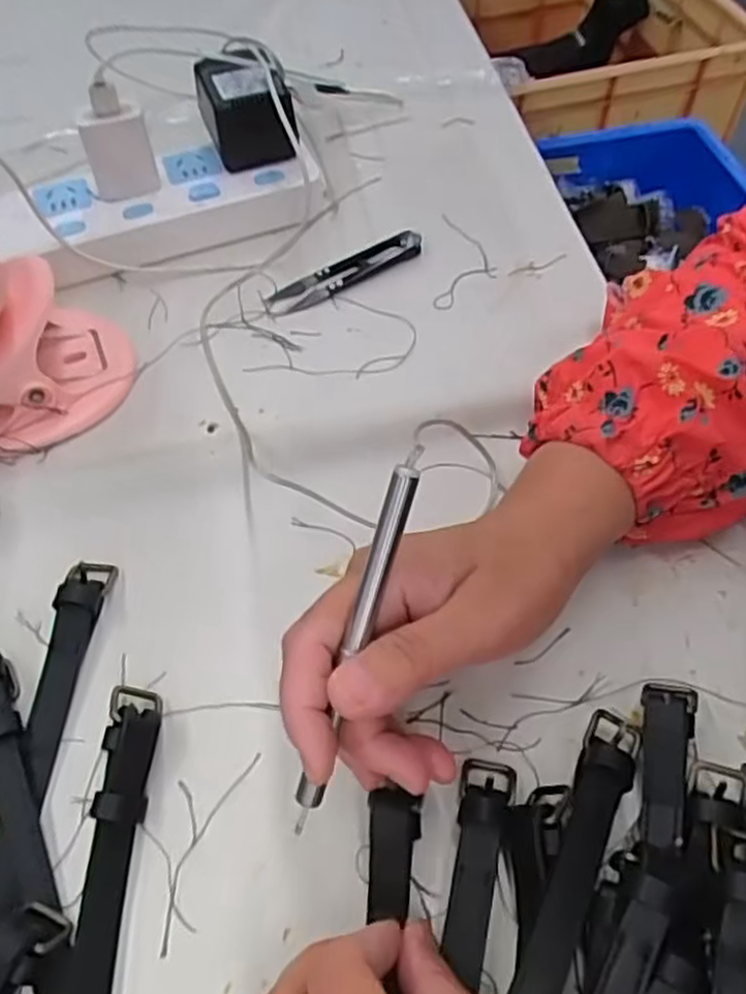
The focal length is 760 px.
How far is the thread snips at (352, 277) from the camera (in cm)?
46.2
